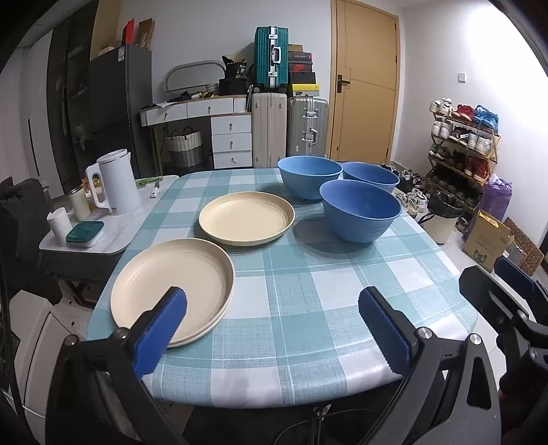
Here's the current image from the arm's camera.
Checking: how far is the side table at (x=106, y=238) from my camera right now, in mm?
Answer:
I'd say 522mm.
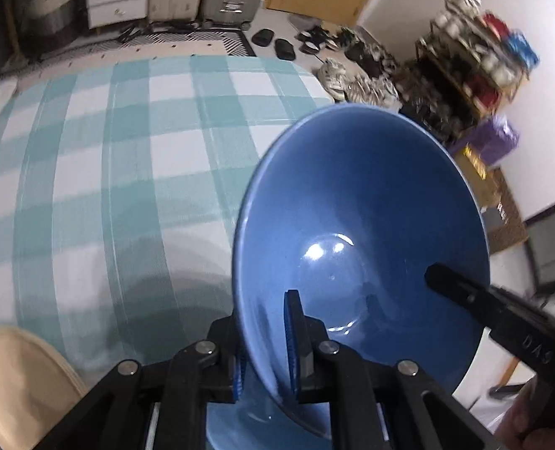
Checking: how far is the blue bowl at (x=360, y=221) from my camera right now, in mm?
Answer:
I'd say 172mm.
